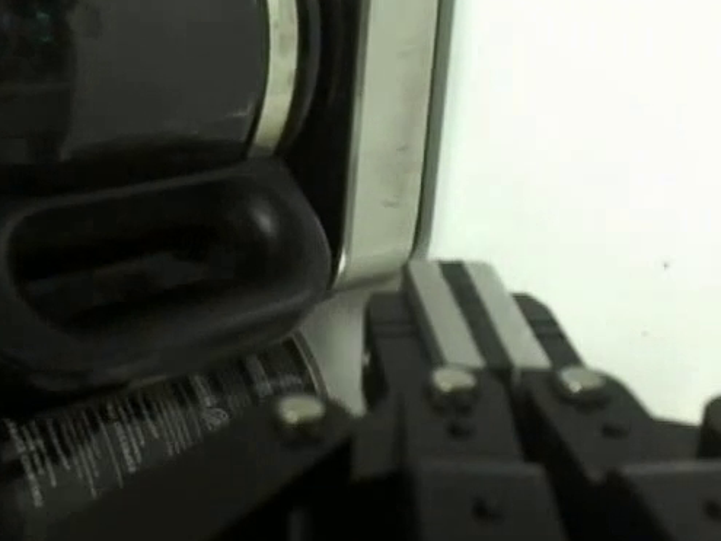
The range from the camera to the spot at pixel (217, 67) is 33 cm.
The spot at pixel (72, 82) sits 30 cm from the camera.
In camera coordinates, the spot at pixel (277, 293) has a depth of 35 cm.
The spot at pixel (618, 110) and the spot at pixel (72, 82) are 17 cm apart.
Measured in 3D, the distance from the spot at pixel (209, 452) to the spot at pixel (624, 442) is 5 cm.
